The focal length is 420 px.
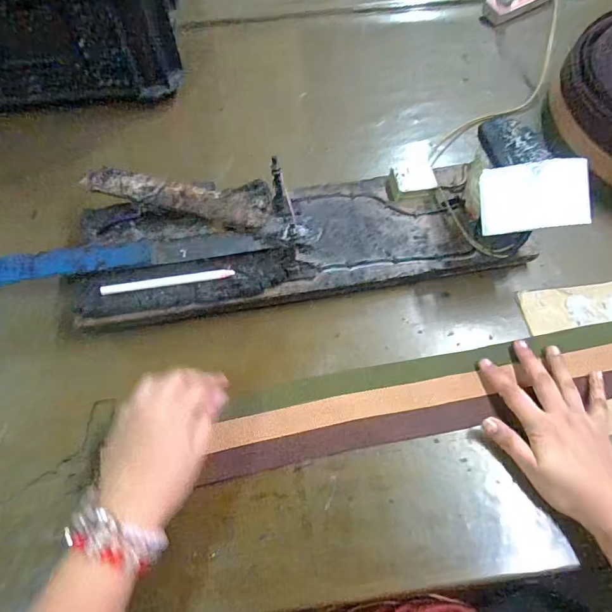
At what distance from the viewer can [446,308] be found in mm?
467

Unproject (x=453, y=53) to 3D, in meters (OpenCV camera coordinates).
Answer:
(0.242, -0.415, 0.698)

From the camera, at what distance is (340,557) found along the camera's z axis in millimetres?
355

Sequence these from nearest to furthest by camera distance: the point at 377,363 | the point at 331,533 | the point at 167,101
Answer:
1. the point at 331,533
2. the point at 377,363
3. the point at 167,101

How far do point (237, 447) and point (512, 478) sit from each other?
0.251 m

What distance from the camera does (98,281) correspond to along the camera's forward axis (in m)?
0.426

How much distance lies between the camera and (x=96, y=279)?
42.6 cm

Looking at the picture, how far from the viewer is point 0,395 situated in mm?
425

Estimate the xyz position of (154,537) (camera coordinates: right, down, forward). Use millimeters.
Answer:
(-106, 161, 295)

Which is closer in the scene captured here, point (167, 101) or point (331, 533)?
point (331, 533)

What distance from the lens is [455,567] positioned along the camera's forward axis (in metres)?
0.354

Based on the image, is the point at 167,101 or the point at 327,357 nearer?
the point at 327,357

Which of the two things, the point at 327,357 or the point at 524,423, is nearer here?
the point at 524,423

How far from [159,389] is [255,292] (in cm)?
14.6

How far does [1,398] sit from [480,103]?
0.736 meters

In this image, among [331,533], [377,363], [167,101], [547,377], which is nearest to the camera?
[331,533]

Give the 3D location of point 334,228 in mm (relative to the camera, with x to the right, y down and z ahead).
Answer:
(34, -90, 494)

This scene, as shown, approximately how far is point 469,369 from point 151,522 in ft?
1.062

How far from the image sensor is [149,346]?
43.2 cm

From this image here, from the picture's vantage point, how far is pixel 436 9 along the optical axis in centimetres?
76.3

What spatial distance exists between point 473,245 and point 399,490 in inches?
10.60

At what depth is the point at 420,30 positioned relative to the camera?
0.721 metres

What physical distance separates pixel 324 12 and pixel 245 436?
0.767m
